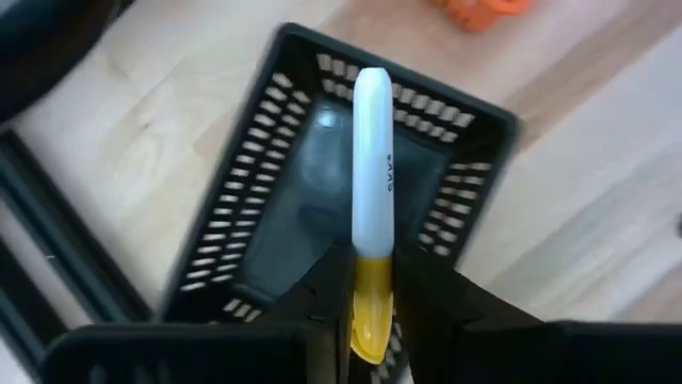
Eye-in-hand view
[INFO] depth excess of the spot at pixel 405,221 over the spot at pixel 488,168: 4.9cm.
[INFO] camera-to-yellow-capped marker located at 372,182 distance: 9.7cm.
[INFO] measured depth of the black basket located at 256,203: 19.4cm.
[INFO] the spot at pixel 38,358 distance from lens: 21.0cm.
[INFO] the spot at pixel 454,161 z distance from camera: 18.9cm.
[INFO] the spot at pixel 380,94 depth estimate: 9.7cm.
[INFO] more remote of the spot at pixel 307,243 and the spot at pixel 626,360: The spot at pixel 307,243.
